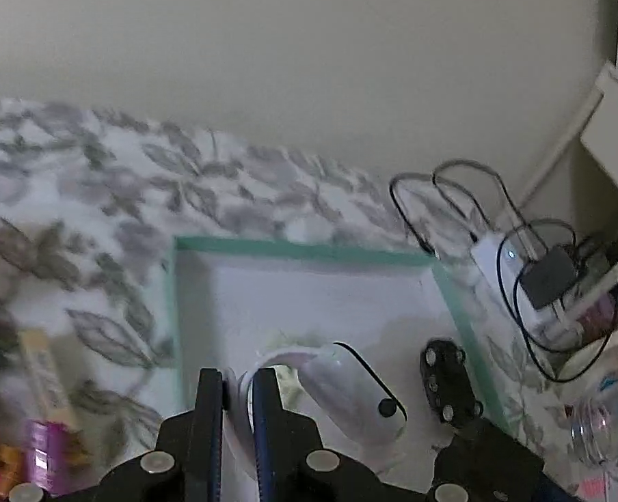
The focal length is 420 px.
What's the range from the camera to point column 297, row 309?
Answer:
29.9 centimeters
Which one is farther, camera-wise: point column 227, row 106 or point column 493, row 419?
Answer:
point column 227, row 106
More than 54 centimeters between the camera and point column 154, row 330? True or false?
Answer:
false
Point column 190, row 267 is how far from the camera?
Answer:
28.0 centimeters
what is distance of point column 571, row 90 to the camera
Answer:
46.7 centimeters
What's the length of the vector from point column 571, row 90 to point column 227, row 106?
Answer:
46.1 centimeters
